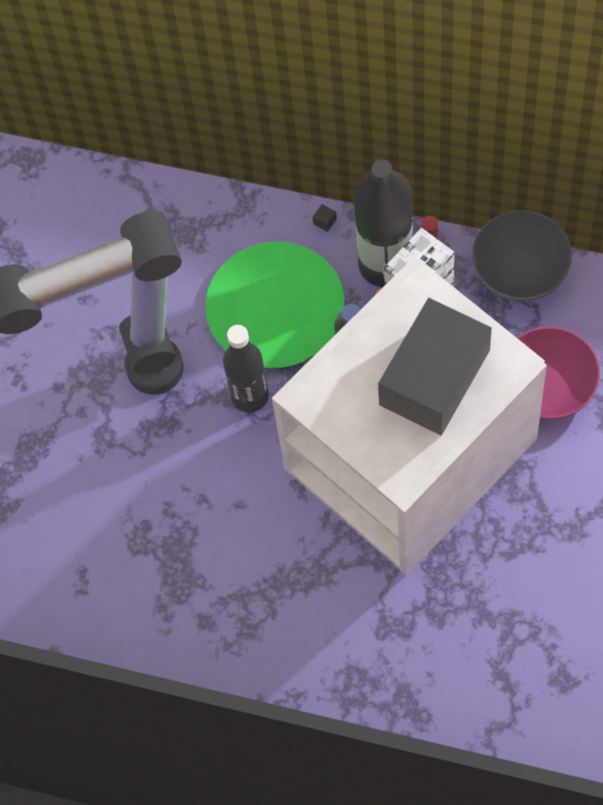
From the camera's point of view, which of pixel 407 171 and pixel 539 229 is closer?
pixel 539 229

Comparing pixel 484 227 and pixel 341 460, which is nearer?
pixel 341 460

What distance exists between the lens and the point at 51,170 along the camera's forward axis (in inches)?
136.19

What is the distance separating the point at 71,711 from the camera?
314.8cm

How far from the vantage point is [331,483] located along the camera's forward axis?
320.5 centimetres

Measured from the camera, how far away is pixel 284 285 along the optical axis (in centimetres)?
334.9

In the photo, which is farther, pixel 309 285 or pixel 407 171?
pixel 407 171

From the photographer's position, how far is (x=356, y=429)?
2944mm

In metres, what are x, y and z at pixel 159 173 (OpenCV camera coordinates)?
(-0.234, -0.377, 3.446)

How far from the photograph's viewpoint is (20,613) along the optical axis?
10.390ft

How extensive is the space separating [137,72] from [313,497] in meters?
0.982

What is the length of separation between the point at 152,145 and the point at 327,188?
0.348 m

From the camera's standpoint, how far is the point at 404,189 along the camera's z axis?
3.124m

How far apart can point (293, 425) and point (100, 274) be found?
375 mm

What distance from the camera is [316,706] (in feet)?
10.126

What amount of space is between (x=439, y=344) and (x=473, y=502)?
1.223 feet

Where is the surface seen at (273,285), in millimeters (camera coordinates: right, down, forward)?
(-45, -187, 3350)

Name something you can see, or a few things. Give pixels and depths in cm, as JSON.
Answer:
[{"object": "cylinder", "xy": [430, 226], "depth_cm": 334.1}, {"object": "bottle", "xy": [245, 372], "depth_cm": 313.7}]
